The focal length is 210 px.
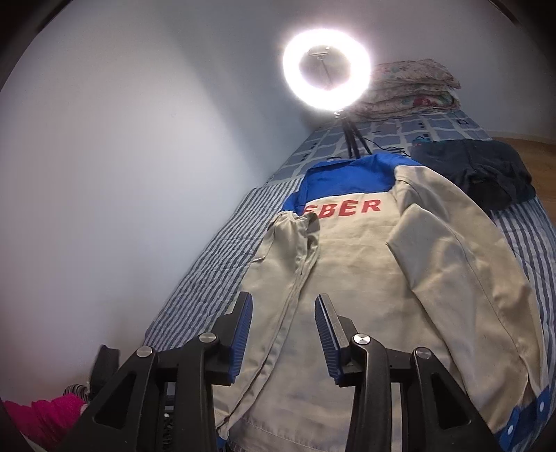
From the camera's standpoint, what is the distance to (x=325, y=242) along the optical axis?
1.410ft

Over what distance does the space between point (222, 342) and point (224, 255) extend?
0.51 meters

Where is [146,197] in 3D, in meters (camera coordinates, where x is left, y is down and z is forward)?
(0.388, -0.126, 0.534)

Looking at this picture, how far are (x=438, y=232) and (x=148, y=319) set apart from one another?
736mm

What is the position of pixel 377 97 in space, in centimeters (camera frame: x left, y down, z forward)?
(-53.9, -77.8, 88.4)

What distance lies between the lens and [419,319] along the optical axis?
230 mm

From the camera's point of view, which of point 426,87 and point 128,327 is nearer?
point 128,327

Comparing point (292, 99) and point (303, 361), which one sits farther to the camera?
point (292, 99)

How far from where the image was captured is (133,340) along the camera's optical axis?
1.552 feet

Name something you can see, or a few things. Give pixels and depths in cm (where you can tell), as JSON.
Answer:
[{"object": "dark garment", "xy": [483, 170]}, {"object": "beige jacket", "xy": [354, 278], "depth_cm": 33.5}, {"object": "ring light", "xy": [327, 64]}, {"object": "folded sleeve", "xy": [299, 250], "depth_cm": 41.5}, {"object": "wall", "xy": [122, 156], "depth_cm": 45.5}, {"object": "striped bed", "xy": [215, 264], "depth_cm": 56.0}]

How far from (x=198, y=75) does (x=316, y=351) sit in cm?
97.9

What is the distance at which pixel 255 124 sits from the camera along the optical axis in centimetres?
92.1

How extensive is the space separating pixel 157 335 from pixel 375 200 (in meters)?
0.63

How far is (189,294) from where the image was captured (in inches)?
20.41

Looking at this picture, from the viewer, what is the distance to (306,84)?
0.53 meters

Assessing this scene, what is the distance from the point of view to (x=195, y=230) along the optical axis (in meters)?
0.68

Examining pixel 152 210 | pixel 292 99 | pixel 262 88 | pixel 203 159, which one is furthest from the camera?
pixel 292 99

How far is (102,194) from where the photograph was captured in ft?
1.37
